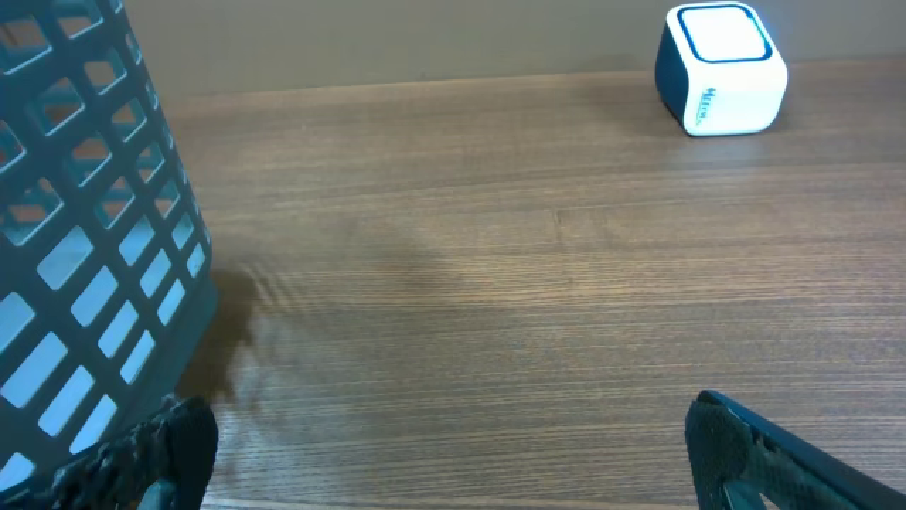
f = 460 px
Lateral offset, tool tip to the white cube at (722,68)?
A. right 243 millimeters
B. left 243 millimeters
A. right 243 millimeters
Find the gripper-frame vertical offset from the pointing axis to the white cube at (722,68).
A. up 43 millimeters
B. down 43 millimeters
A. up 43 millimeters
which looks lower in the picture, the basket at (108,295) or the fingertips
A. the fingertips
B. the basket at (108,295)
A. the fingertips
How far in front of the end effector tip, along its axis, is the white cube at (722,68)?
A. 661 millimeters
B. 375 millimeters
B. 375 millimeters
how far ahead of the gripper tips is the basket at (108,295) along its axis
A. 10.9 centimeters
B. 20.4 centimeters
A. 10.9 centimeters
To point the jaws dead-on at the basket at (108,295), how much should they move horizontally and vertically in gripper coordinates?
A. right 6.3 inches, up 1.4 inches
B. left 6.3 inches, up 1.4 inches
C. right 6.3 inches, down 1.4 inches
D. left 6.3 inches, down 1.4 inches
D. left 6.3 inches, down 1.4 inches
